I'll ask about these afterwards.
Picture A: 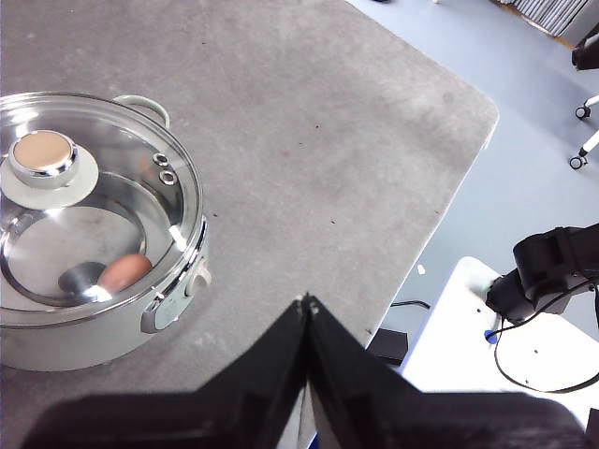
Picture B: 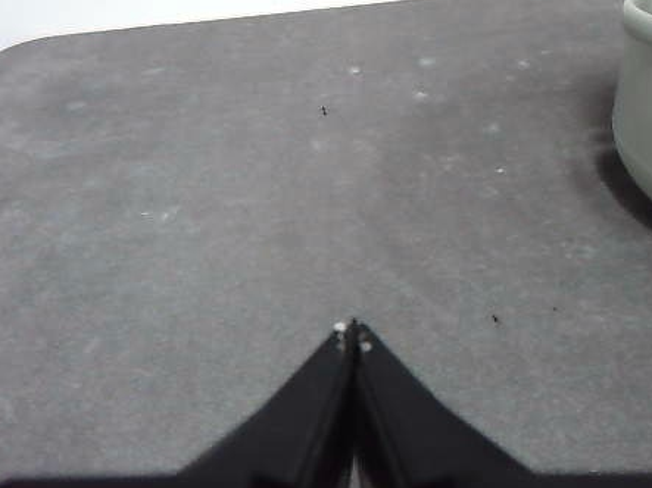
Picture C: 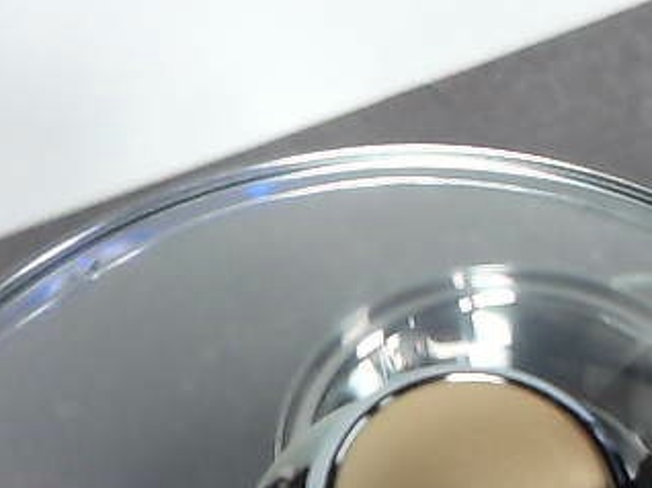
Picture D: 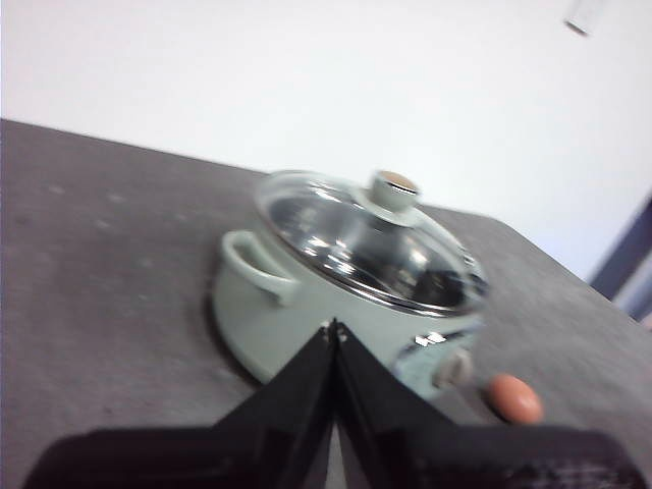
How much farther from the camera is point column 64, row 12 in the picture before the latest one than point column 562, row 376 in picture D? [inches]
4.2in.
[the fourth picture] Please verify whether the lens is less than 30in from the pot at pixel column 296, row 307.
Yep.
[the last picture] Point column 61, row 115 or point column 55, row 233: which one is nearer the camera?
Point column 55, row 233.
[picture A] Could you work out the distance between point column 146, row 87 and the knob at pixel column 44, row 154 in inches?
Approx. 13.8in.
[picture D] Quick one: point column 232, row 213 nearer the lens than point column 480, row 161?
Yep.
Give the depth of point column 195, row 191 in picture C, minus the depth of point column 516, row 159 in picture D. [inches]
-37.8in.
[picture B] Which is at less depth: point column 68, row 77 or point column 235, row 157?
Point column 235, row 157.
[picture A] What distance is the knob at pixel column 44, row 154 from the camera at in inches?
Approx. 12.8in.
